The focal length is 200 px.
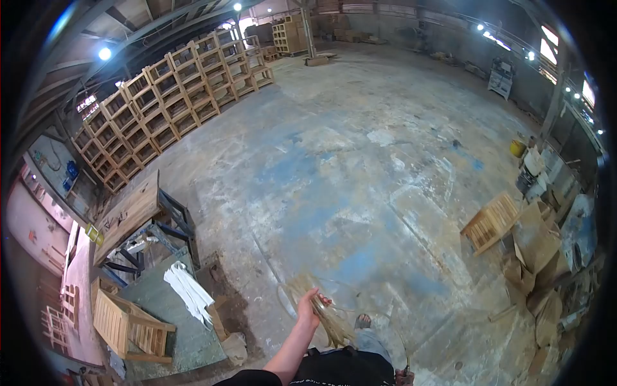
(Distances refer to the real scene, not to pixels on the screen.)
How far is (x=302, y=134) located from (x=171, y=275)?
222.4cm

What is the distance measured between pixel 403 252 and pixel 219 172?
2.222 meters

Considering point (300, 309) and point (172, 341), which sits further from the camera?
point (172, 341)

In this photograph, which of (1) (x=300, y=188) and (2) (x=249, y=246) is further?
(1) (x=300, y=188)

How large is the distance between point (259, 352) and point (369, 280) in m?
1.000

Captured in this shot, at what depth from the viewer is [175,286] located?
3.412 ft

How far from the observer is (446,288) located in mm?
1168

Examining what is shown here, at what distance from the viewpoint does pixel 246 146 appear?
253.7 cm

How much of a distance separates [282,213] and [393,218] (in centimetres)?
104.5

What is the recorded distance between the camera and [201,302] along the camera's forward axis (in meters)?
0.972

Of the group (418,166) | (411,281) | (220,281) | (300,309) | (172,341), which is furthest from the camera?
(418,166)

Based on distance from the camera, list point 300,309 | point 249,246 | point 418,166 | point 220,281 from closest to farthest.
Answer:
point 300,309, point 220,281, point 249,246, point 418,166

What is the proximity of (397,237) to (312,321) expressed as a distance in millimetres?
1358

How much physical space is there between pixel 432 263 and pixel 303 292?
4.441 feet

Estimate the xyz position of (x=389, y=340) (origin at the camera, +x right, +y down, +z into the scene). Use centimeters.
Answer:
(56.4, 96.5, 104.3)

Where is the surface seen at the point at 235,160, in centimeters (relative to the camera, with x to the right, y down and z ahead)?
(-92.5, -52.8, 237.7)

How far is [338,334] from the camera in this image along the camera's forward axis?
1.611ft

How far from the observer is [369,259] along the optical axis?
1.504 metres

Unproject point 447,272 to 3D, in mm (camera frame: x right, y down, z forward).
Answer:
(1135, 575, 1239)

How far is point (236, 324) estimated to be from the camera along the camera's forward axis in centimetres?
125.9

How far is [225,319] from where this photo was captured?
1.280m

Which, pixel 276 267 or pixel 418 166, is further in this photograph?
pixel 418 166

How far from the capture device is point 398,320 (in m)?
1.128
